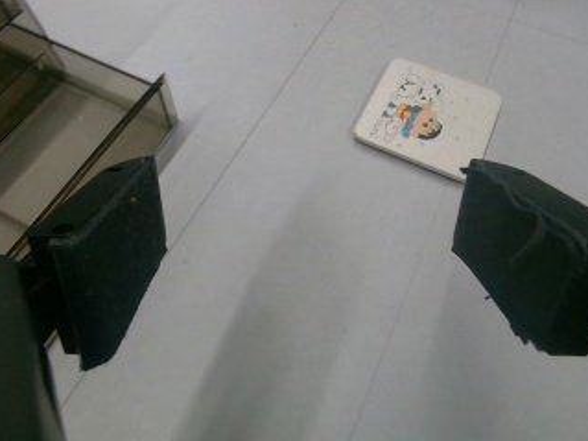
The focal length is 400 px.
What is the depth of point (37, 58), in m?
0.19
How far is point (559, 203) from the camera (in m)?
0.07
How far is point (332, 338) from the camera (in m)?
0.14
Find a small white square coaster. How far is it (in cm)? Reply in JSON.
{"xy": [428, 115], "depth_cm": 18.5}
